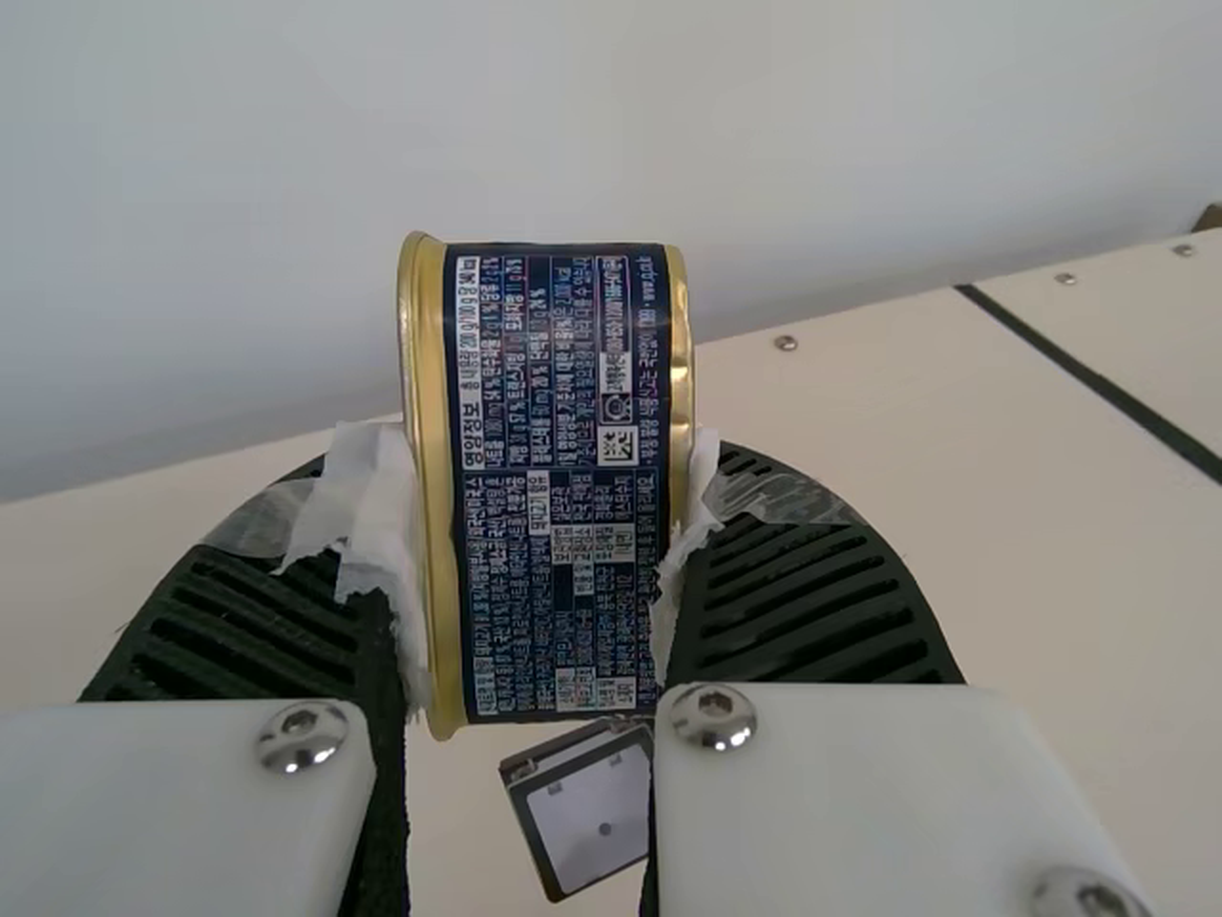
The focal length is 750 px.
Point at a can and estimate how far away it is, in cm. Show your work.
Pixel: (548, 400)
Edges: (539, 245), (569, 718)
Apparent size = sqrt((569 - 539)^2 + (718 - 245)^2) = 474 px
Physical size: about 7.9 cm
Distance = focal length * physical size / apparent size = 750 * 7.9 / 474 = 12.5 cm
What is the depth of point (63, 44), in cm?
28.9
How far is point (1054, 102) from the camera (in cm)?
52.6
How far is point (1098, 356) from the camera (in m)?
0.487
